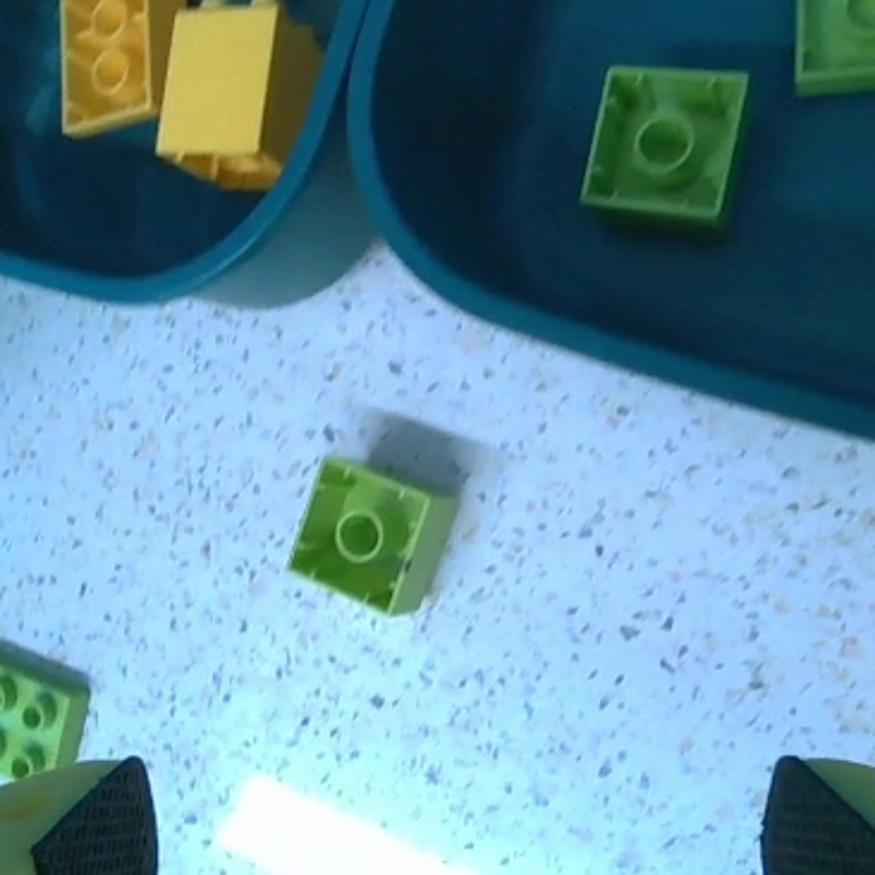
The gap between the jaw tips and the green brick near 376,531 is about 15 centimetres.
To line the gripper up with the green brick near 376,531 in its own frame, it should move 2 centimetres to the left and 5 centimetres down.
